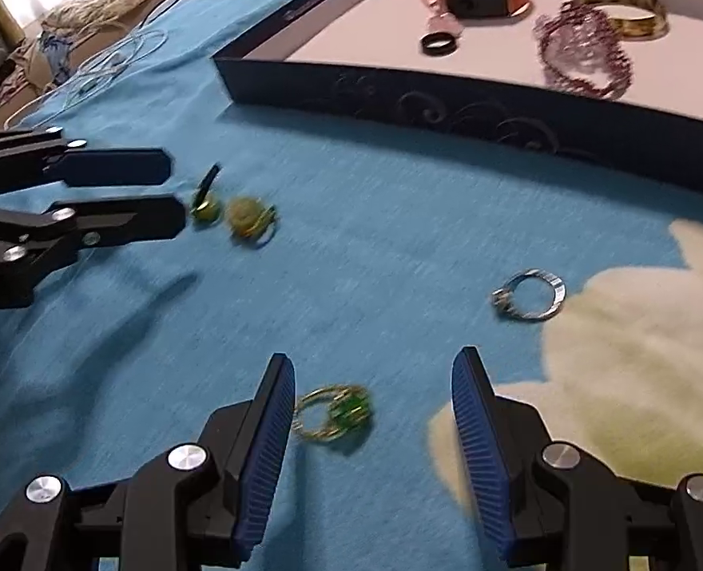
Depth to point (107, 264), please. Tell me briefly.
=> 21.5cm.
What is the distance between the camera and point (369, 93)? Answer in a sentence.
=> The camera is 21.0cm from point (369, 93).
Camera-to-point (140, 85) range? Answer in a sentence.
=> I'd say 34.8cm.
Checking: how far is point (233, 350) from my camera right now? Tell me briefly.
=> Estimated at 16.4cm.
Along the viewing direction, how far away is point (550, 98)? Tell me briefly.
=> Approximately 15.8cm.
